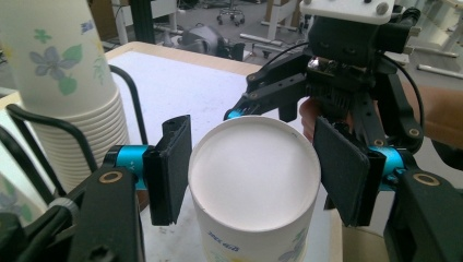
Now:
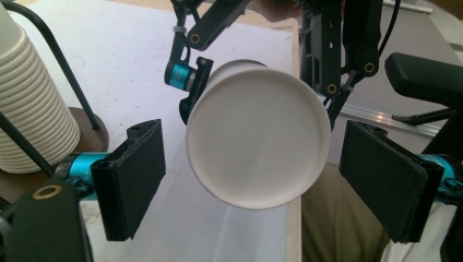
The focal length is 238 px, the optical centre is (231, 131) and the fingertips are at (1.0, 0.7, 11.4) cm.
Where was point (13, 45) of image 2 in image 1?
[111, 99]
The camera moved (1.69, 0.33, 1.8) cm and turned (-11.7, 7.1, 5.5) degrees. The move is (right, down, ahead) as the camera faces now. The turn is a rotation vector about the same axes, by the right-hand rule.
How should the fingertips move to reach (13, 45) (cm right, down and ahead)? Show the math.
Match in image 1: (111, 99)
Lens distortion: small
Without the rotation = (111, 99) rotated by (11.7, -7.1, -5.5) degrees = (59, 58)
Shift in x = 59 - 13 = 46 px
Pixels from centre = 59 - 231 = -172 px
Depth = (focal length * move right - pixels from centre * move ahead) / shift = (238 * 1.69 - (-172) * 1.8) / 46 = (402.22 - (-309.6)) / 46 = 711.82 / 46 = 15.5 cm
Right of the camera = (x - centre x) * depth / focal length = (13 - 231) * 15.5 / 238 = -14.2 cm
Down from the camera = (y - centre y) * depth / focal length = (45 - 131) * 15.5 / 238 = -5.6 cm
From the fingertips = (right, down, depth) - fingertips = (-14.2, -5.6, 15.5) - (1.0, 0.7, 11.4) = (-15.2, -6.3, 4.1) cm
Would the fingertips close on that exact spot? no
